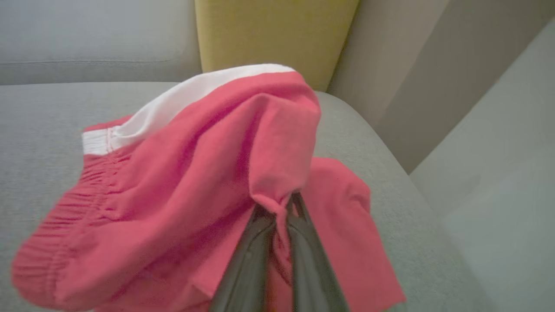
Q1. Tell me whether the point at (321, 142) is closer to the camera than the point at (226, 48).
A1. yes

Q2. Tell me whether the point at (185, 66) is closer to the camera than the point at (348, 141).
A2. no

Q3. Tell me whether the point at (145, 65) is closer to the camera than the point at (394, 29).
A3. no

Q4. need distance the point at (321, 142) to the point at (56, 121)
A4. 33.3 centimetres

